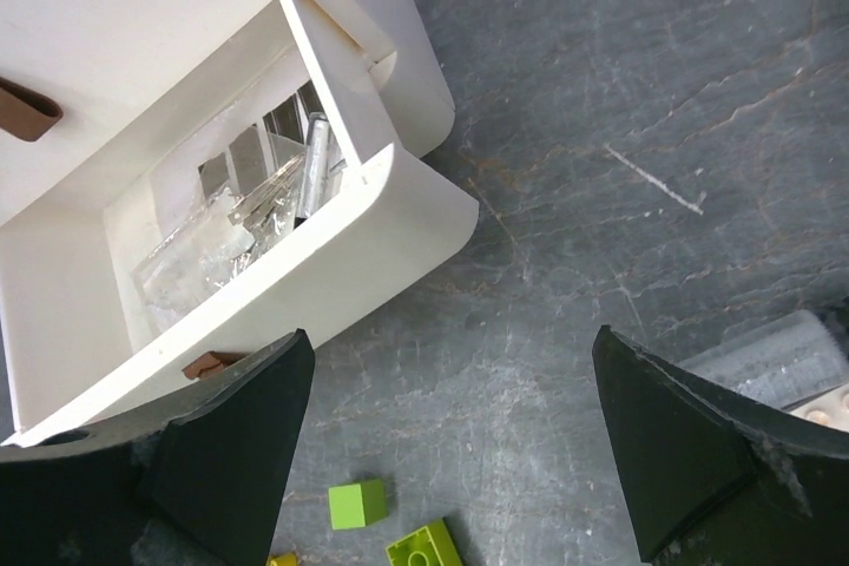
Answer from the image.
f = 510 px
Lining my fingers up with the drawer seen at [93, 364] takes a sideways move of 21.6 cm to the left.
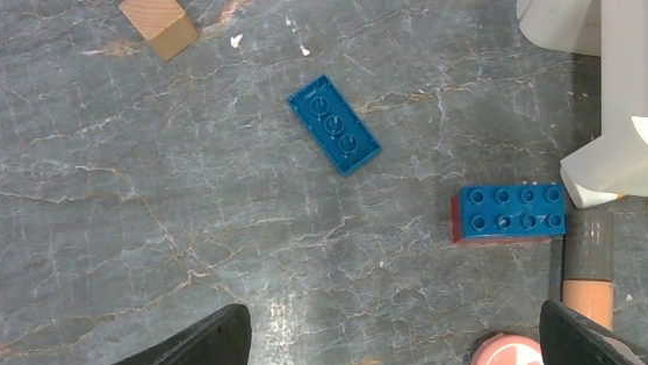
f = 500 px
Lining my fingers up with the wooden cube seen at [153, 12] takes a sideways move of 15.0 cm to the left.
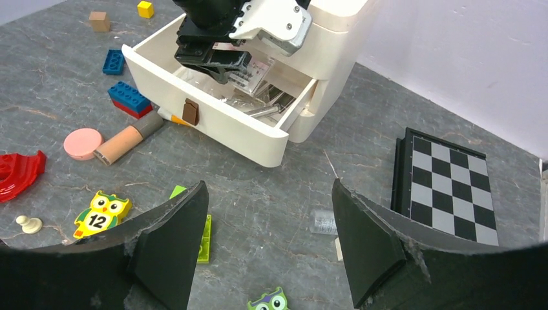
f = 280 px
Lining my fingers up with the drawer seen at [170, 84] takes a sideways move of 13.3 cm to the left.
